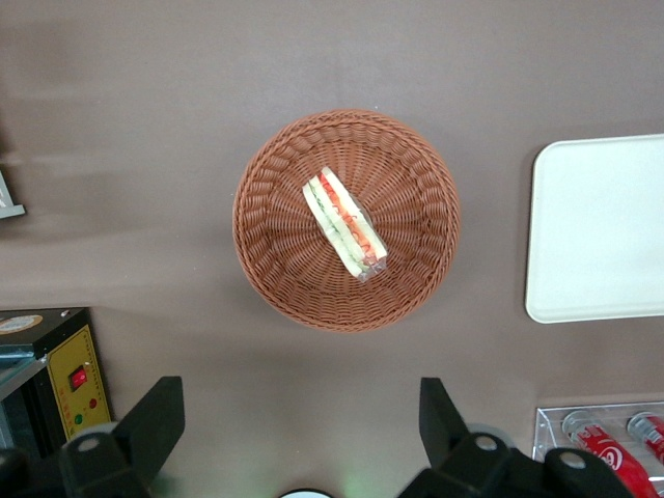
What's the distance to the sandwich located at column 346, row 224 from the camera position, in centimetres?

47.8 cm.

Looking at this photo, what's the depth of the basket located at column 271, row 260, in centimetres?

56.6 cm.

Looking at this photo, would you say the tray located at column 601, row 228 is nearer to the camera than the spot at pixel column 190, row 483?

Yep.

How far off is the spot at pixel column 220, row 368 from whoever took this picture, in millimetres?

636 mm.

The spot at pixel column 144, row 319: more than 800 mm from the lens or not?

Nope.

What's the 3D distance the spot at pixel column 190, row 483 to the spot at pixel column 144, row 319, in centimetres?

31.5 cm.

